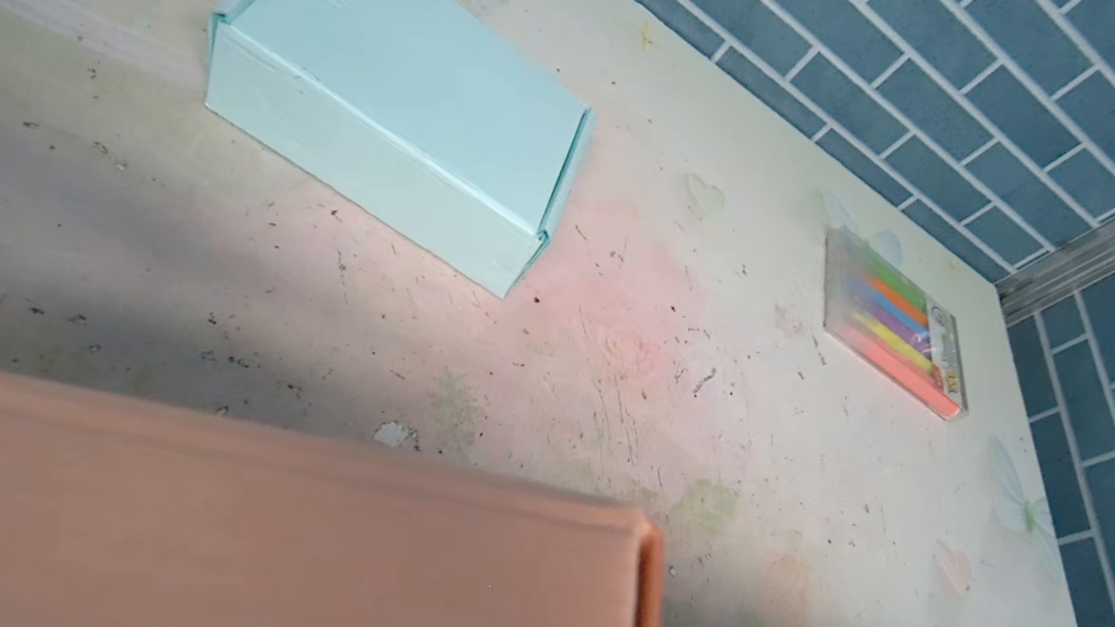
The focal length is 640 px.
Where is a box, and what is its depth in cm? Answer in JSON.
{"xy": [359, 73], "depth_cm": 27.4}
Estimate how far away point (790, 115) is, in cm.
61.2
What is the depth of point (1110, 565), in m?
0.565
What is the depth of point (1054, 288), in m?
0.694
